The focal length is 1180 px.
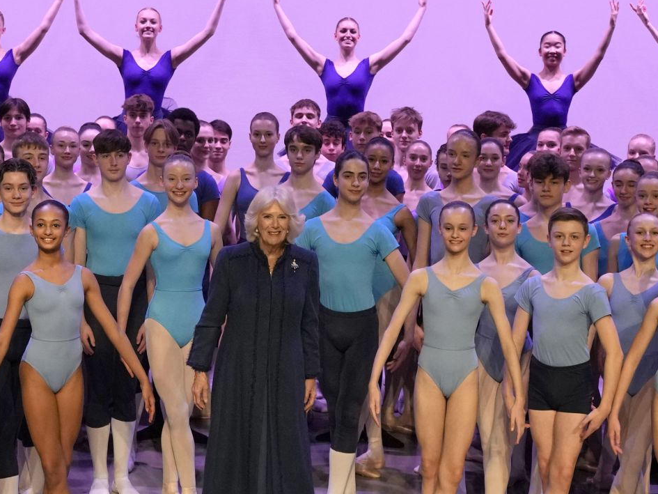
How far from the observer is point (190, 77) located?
8.35 meters

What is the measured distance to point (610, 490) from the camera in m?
4.92

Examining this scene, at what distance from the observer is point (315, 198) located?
5.21m

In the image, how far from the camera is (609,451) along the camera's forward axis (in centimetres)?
516

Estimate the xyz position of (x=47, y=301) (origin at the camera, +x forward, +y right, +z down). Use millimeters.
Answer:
(4016, -972, 187)

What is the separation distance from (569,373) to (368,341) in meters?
0.92

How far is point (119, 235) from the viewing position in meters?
4.94

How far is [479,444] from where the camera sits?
19.3 feet

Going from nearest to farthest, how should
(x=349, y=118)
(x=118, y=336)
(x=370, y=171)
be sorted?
(x=118, y=336) < (x=370, y=171) < (x=349, y=118)

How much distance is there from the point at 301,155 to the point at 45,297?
153 cm

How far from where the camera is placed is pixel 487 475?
180 inches

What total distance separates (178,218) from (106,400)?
86 cm

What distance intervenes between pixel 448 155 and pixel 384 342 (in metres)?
1.23

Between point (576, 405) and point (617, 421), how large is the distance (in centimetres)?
15

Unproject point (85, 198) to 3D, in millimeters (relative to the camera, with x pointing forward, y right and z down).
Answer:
(4975, -1037, -208)

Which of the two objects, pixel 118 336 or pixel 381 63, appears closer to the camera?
pixel 118 336

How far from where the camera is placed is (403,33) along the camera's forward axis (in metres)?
7.36

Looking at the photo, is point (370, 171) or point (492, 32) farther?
point (492, 32)

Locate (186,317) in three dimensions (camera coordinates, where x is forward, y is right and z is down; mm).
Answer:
(4654, -568, 280)

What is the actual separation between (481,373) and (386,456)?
110 centimetres

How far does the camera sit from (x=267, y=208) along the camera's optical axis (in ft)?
13.4

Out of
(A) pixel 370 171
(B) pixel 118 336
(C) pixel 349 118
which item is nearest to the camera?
(B) pixel 118 336

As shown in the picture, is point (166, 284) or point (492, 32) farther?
point (492, 32)
